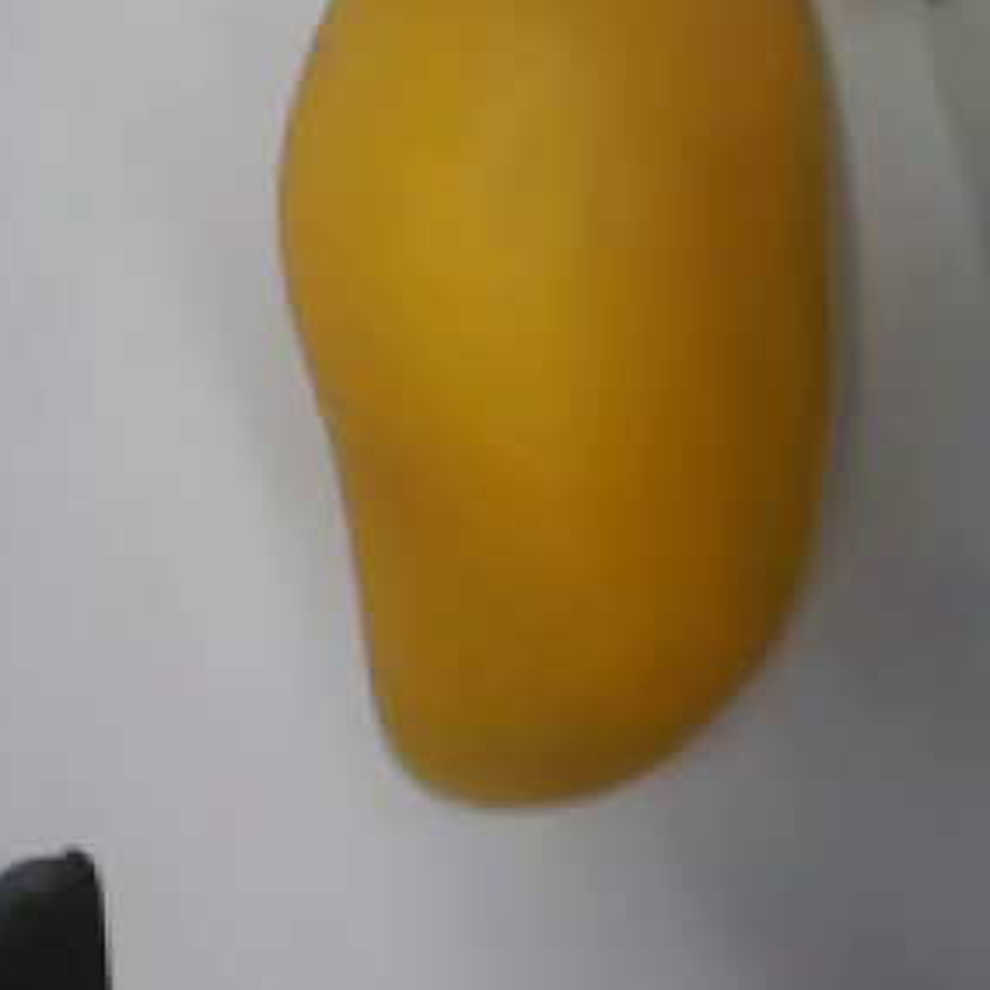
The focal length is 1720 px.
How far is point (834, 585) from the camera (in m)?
0.235
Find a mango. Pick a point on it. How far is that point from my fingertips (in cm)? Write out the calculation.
Where the fingertips would meet: at (574, 976), depth ≈ 12.0 cm
Mango: at (561, 285), depth ≈ 17.7 cm
Forward = object depth - fingertip depth = 17.7 - 12.0 = 5.7 cm
Right of the fingertips ≈ 0.0 cm
Down from the fingertips ≈ -5.6 cm
Straight-line distance = √(forward² + right² + down²) = √(5.7² + 0.0² + (-5.6)²) = 8.0 cm
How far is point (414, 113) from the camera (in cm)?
17.9
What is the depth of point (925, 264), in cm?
22.6
